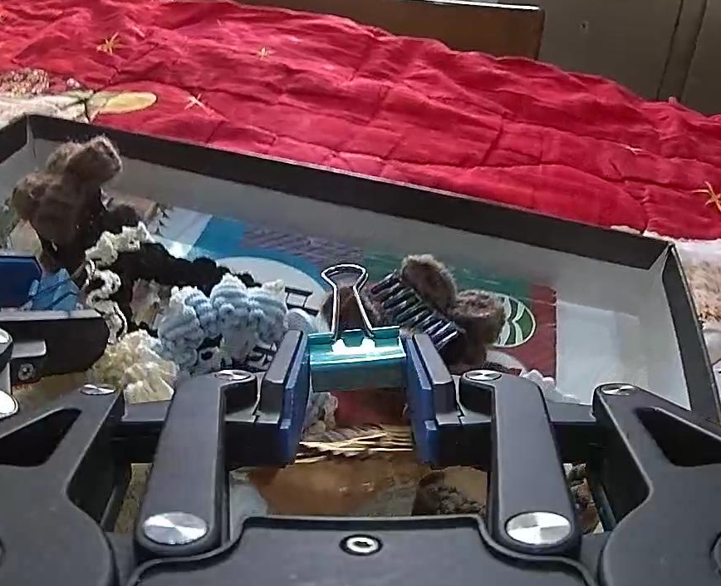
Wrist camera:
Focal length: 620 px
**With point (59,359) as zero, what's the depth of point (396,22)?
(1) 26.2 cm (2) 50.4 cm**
(2)

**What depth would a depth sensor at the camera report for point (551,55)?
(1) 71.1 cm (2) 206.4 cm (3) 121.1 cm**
(3)

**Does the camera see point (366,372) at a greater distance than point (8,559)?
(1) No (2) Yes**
(2)

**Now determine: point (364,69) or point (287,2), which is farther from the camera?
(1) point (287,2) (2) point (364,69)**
(1)

